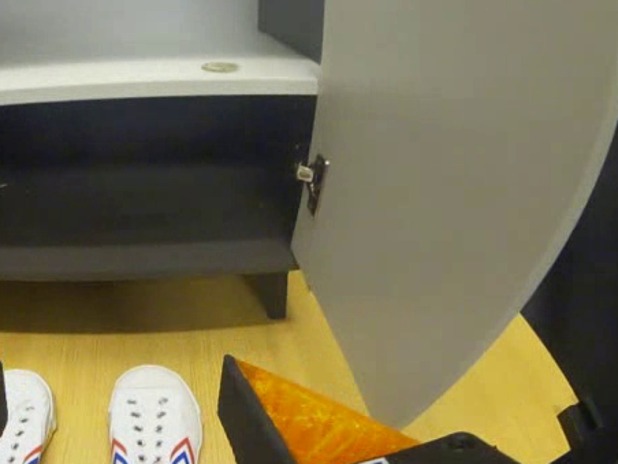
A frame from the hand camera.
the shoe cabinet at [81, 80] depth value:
298 millimetres
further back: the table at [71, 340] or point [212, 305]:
Point [212, 305]
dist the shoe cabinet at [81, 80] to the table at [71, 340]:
318 millimetres
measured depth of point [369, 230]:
333 millimetres
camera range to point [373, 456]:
99 millimetres
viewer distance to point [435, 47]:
233 millimetres
